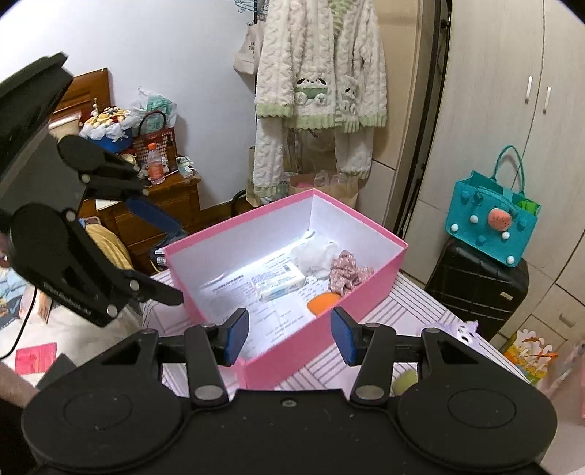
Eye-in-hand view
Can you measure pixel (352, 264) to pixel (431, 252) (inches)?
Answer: 33.7
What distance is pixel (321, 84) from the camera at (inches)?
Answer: 31.7
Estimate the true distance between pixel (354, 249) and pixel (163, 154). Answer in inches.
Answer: 38.1
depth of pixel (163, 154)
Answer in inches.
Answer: 40.8
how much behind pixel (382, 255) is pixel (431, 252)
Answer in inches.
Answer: 25.9
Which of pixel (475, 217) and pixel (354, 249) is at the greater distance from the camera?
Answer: pixel (475, 217)
